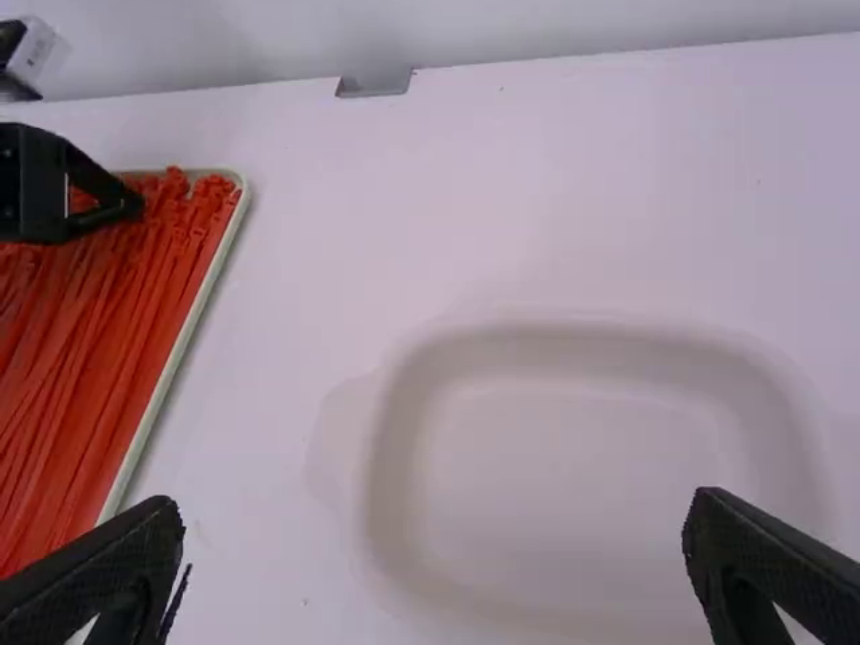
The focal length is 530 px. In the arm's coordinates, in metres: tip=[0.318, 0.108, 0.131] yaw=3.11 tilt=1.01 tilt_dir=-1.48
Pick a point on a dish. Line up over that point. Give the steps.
Dish: at (578, 343)
Going straight down, the gripper lands at: (509, 595)
Error right in the picture: about 0.045 m
Error up in the picture: about 0.109 m
Picture right, in the arm's axes = (cos(yaw), sin(yaw)) = (cos(3.11), sin(3.11)) = (-1.000, 0.032)
Picture up, in the arm's axes = (-sin(yaw), cos(yaw)) = (-0.032, -1.000)
Move = error right * picture right + error up * picture up = 0.045 * (-1.000, 0.032) + 0.109 * (-0.032, -1.000) = (-0.048, -0.108) m
Goal = tip + move = (0.318, 0.108) + (-0.048, -0.108) = (0.270, 0.000) m
Length of the move = sqrt((-0.048)^2 + (-0.108)^2) = 0.118 m
Lined up before moving (within 0.02 m)? 0.118 >= 0.02, so no
